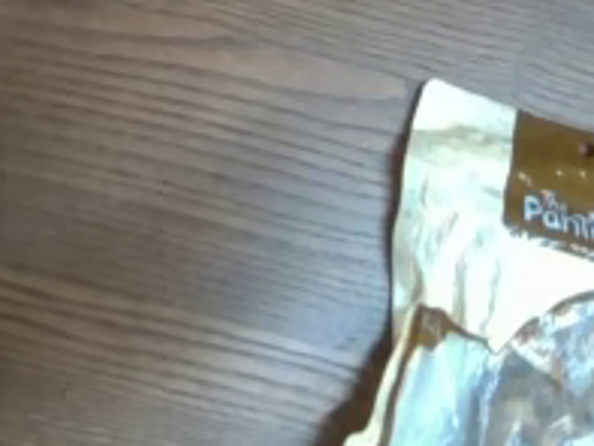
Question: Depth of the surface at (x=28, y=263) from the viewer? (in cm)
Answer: approximately 42.7 cm

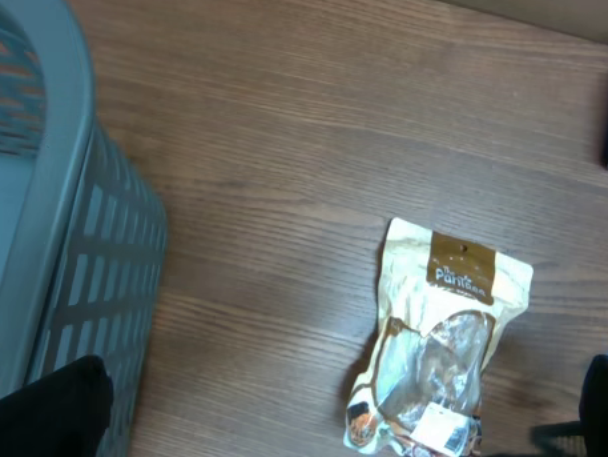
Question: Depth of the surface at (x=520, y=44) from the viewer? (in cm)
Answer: approximately 46.7 cm

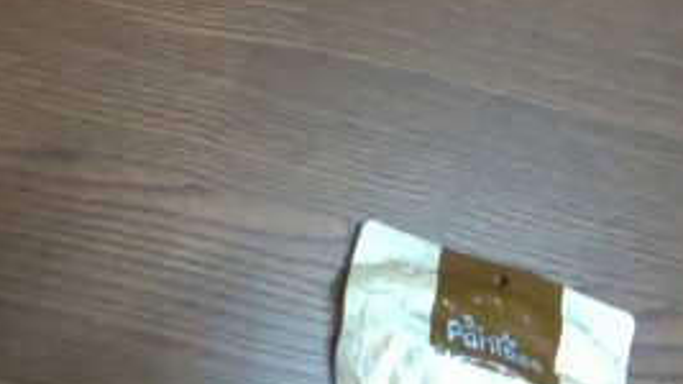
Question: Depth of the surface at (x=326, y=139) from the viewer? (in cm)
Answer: approximately 45.4 cm

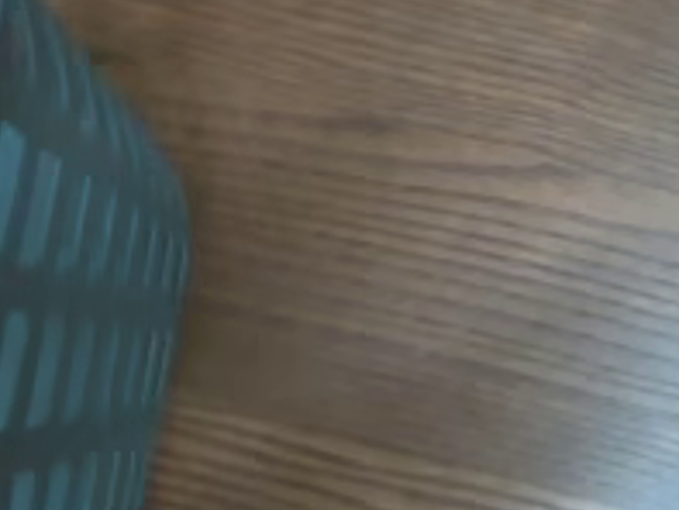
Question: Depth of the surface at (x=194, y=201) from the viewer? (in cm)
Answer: approximately 45.7 cm

